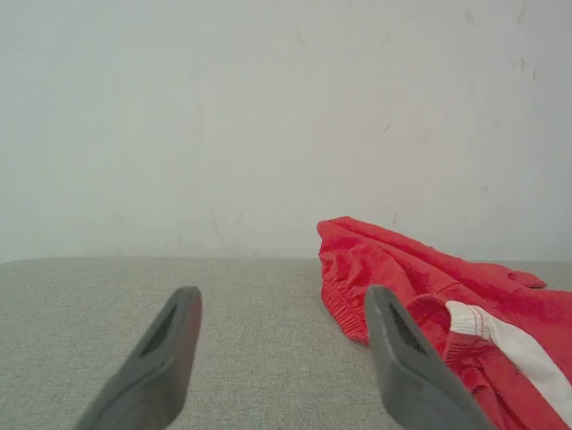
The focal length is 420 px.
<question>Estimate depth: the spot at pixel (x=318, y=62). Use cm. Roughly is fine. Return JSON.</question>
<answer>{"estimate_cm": 52}</answer>
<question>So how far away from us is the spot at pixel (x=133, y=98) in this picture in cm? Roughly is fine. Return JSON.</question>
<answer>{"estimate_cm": 55}</answer>
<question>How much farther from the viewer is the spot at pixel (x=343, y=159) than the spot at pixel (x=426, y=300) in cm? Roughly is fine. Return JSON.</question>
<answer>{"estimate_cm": 31}</answer>
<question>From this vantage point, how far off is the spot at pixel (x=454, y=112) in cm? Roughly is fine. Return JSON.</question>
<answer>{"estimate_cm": 55}</answer>
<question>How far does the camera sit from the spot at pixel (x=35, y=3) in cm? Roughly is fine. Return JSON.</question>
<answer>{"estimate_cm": 50}</answer>
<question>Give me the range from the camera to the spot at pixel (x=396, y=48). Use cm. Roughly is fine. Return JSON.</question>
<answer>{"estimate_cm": 52}</answer>
